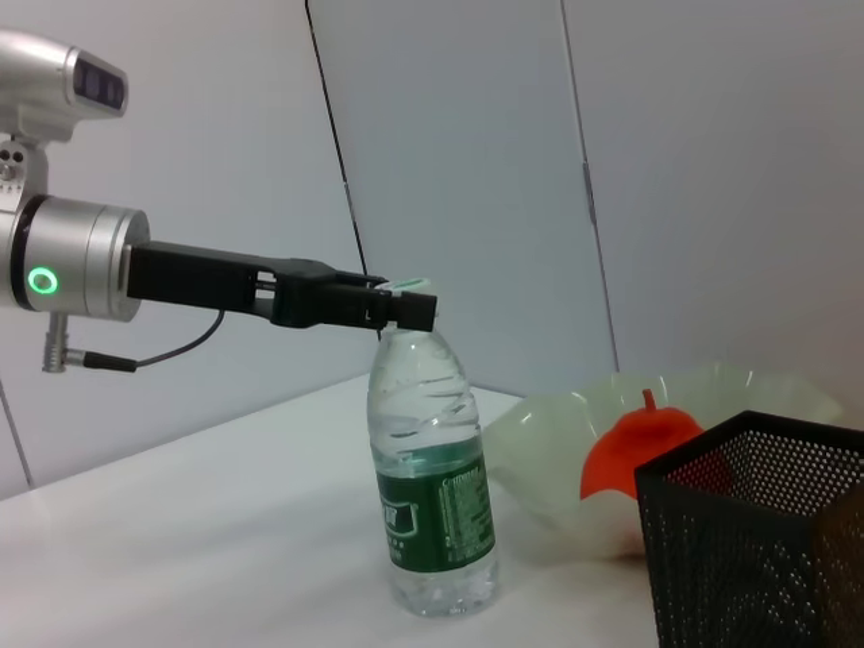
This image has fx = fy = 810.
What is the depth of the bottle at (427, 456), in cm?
43.5
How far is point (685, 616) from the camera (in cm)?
31.2
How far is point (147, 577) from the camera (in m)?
0.563
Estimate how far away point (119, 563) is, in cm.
59.2
